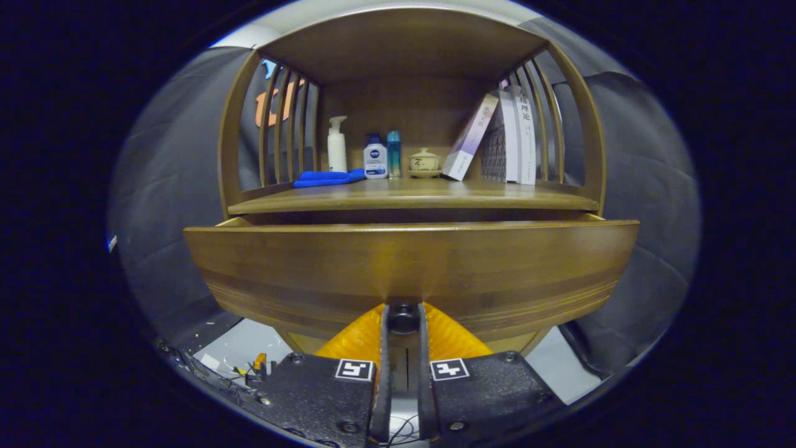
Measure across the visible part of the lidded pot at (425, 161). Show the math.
Physical size ≈ 7.1 cm
Edges: (408, 163), (439, 163)
Apparent size = 439 - 408 = 31 px
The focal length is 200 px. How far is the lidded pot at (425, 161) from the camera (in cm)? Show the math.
Depth = focal length · physical size / apparent size = 200 · 7.1 / 31 = 45.8 cm
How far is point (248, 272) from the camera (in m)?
0.158
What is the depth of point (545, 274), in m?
0.145
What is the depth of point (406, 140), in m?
0.493
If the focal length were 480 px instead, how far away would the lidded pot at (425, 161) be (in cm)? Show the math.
Depth = focal length · physical size / apparent size = 480 · 7.1 / 31 = 109.9 cm
